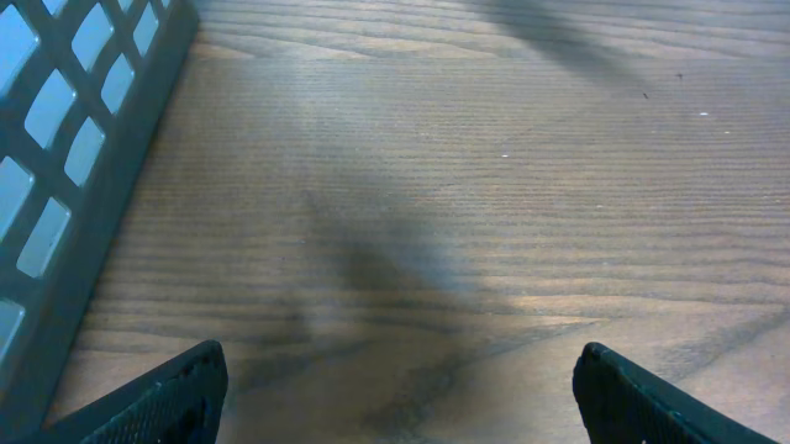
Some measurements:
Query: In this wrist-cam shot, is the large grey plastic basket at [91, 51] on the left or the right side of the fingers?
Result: left
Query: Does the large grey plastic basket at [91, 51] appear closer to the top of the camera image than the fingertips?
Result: yes
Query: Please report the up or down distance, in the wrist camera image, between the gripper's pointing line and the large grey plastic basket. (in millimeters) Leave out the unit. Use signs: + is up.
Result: 65
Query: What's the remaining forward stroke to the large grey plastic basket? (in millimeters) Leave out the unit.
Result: 88
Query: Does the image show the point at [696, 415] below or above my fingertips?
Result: below
